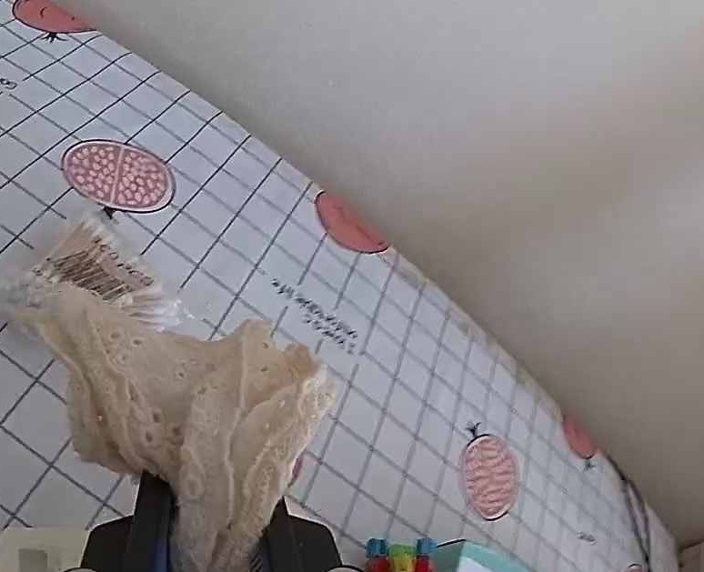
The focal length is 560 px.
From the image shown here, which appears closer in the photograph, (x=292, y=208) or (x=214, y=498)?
(x=214, y=498)

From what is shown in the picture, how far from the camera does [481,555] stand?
0.30 m

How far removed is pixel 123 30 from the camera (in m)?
0.43

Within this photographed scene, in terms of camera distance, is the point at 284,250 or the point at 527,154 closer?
the point at 284,250

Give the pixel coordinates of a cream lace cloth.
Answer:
(196, 409)

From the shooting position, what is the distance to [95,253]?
24.7 cm

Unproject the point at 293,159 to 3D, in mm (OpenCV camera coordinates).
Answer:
(-48, -110, 480)

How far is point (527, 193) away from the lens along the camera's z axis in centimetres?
44.8

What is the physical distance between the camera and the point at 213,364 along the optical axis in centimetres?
12.0

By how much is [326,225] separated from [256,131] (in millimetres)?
129

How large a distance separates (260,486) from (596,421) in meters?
0.55

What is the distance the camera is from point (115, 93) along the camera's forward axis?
352mm

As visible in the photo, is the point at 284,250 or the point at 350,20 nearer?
the point at 284,250

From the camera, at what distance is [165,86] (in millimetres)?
381

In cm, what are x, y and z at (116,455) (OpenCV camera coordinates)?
(-4.8, 3.5, 10.5)

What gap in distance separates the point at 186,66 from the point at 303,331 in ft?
0.88

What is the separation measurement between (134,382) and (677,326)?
1.671ft

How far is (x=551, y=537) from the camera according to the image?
394 mm
